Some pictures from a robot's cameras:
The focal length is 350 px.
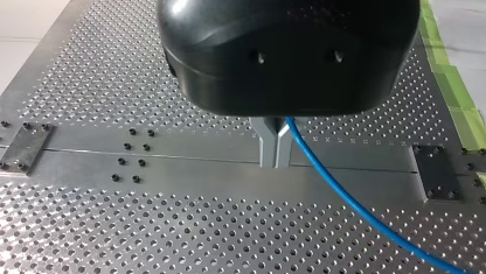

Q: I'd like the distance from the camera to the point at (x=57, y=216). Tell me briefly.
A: Close to 19.0 inches.
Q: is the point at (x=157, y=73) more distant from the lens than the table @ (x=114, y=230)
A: yes
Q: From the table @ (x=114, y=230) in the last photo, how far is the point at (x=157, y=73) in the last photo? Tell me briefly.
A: 12.7 inches
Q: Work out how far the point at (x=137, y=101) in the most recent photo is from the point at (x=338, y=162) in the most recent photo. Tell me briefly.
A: I get 14.0 inches.
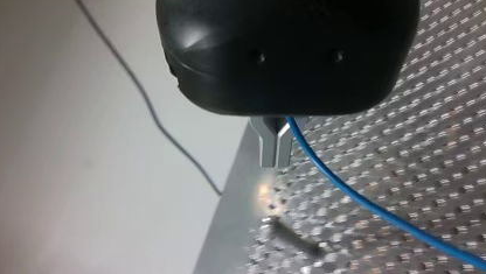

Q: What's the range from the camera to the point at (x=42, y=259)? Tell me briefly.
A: The camera is 18.1 inches from the point at (x=42, y=259).
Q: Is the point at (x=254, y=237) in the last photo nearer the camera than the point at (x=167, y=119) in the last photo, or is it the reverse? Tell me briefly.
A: Pretty sure it's the point at (x=254, y=237) in the last photo.
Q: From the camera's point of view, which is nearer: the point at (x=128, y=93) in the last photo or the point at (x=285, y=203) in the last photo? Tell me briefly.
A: It looks like the point at (x=285, y=203) in the last photo is nearer.
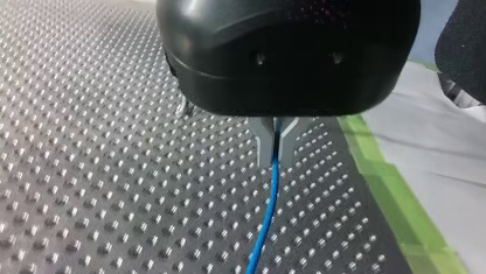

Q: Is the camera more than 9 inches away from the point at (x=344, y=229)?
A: yes
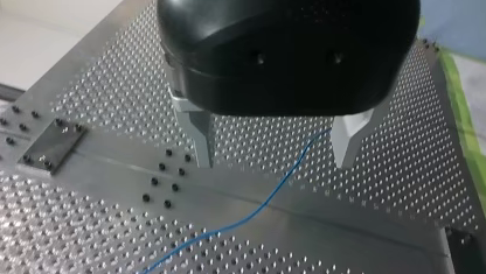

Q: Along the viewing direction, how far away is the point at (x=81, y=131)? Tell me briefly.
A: That's 21.4 inches.
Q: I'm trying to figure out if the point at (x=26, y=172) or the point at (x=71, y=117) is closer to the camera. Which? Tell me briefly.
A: It looks like the point at (x=26, y=172) is nearer.
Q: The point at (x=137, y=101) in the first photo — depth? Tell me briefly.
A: 24.7 inches from the camera.
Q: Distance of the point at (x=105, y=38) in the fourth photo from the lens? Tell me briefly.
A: 28.6 inches or so.
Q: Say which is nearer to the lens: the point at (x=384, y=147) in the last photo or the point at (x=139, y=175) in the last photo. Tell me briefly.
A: It looks like the point at (x=139, y=175) in the last photo is nearer.
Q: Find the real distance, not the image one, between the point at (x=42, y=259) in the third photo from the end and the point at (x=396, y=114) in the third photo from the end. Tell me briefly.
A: About 18.4 inches.
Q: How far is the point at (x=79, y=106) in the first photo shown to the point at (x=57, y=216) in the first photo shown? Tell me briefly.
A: 8.4 inches
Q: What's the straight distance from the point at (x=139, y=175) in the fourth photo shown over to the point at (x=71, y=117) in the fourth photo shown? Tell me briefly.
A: I get 6.2 inches.
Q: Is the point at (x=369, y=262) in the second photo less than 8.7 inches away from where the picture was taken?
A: no
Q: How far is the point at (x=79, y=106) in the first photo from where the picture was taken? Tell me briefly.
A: Close to 24.3 inches.
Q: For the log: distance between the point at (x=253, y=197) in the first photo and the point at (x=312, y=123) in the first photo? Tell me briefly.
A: It's about 7.0 inches.
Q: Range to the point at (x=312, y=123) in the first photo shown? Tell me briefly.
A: Somewhere near 23.5 inches.
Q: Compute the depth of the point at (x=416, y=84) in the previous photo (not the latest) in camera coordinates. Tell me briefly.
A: Roughly 27.6 inches from the viewpoint.
